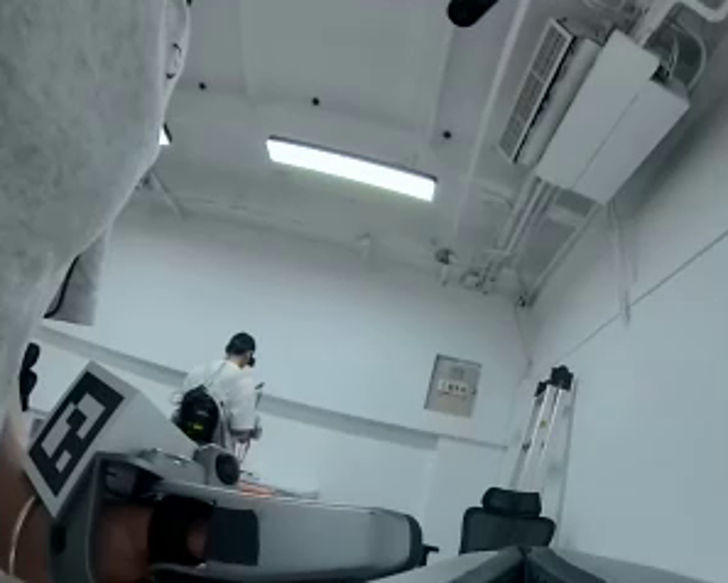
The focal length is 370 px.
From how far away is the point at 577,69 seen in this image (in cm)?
153.0

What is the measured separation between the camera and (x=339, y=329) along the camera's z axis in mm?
3695

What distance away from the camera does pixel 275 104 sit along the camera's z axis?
313.0cm

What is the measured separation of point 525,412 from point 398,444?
118.2cm

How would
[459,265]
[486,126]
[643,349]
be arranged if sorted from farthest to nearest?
[459,265] > [486,126] > [643,349]

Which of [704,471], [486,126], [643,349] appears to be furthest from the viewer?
[486,126]

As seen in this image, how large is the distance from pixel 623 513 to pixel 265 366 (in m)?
3.184

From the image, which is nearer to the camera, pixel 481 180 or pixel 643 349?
pixel 643 349

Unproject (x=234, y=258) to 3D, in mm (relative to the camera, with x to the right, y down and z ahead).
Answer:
(-1353, -354, 4158)

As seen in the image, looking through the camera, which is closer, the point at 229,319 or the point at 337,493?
the point at 337,493

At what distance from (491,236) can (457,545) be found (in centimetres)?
277.8

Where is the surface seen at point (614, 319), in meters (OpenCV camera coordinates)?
(1.426, 0.126, 1.822)

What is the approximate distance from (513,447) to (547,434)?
945mm

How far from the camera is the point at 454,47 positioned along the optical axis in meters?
2.248

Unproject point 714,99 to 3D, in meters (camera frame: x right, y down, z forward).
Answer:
(1.646, -1.136, 1.284)

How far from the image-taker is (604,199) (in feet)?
6.510

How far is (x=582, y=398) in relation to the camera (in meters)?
1.970

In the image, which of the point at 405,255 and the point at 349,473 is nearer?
the point at 349,473

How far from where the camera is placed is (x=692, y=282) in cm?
118.5

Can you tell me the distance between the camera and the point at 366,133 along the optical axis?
3073 mm

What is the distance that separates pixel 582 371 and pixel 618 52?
186.5 centimetres

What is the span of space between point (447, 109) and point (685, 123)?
1620mm

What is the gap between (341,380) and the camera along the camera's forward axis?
3.470 meters
